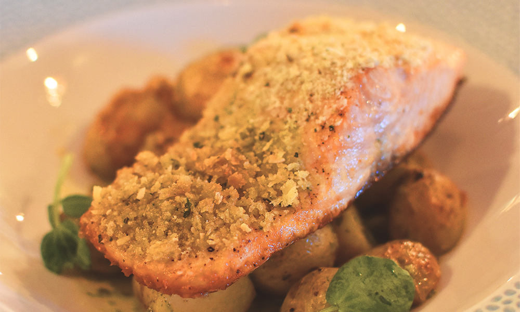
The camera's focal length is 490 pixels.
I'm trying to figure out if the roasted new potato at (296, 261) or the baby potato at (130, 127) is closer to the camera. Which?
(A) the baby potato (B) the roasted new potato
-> B
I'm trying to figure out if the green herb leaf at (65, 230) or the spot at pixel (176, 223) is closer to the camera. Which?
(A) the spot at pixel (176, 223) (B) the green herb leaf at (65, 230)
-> A
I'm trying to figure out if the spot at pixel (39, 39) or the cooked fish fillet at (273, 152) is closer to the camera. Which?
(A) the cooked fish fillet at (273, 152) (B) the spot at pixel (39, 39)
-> A
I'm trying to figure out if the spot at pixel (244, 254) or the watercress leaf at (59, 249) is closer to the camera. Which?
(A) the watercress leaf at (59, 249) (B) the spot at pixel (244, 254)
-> B
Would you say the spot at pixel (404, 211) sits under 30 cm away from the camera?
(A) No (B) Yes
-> B
